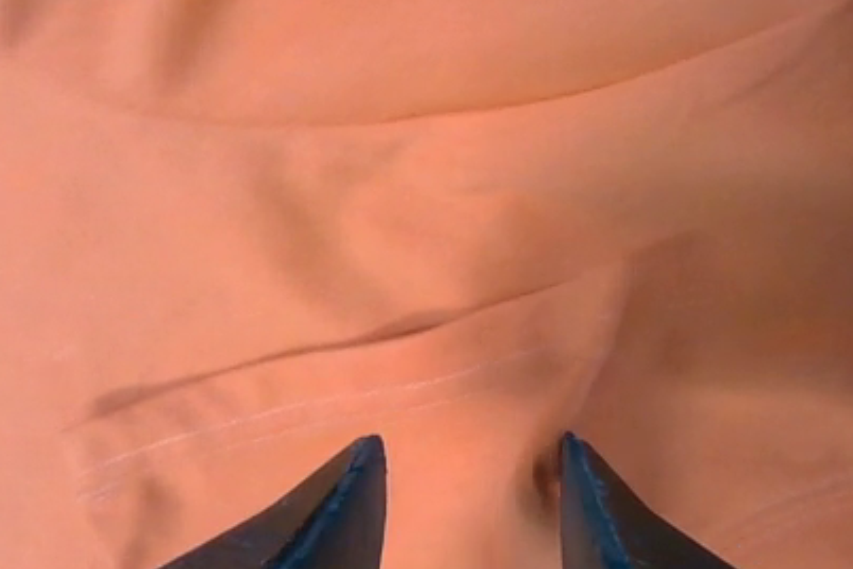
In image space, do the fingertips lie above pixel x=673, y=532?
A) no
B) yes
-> B
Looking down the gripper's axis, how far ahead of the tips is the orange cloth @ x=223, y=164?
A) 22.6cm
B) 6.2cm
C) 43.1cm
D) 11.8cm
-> B
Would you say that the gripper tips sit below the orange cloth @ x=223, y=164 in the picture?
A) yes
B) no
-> A
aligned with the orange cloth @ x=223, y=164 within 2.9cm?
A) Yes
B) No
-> B
